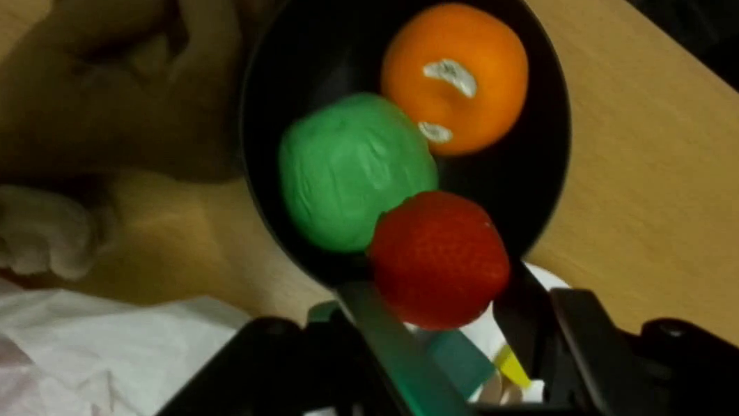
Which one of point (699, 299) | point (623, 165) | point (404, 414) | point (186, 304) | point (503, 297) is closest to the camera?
point (404, 414)

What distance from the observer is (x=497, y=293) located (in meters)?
0.16

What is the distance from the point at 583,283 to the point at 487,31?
0.21 m

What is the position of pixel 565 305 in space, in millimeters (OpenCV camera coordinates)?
(50, 25, 134)

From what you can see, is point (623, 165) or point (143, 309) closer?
point (143, 309)

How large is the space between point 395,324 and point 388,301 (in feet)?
0.12

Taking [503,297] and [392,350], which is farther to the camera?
[503,297]

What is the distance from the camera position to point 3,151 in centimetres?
20.8

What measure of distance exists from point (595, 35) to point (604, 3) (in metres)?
0.02

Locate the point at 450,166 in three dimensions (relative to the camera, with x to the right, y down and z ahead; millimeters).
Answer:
(50, -26, 319)

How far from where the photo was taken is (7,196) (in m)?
0.21

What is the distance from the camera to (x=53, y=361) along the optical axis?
0.24 meters

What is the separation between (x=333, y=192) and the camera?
0.23 meters

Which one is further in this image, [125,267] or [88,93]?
[125,267]

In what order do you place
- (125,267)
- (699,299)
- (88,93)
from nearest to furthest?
(88,93), (125,267), (699,299)

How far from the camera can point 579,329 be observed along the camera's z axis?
123 mm

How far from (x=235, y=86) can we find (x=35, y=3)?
0.11m

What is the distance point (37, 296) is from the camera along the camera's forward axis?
0.23 m

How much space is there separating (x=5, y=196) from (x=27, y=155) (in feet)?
0.06

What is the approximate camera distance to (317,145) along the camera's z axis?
0.24 meters

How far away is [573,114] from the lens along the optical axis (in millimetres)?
355

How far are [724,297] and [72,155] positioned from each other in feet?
1.51

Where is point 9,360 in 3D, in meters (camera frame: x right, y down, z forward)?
(-0.177, 0.075, 0.242)
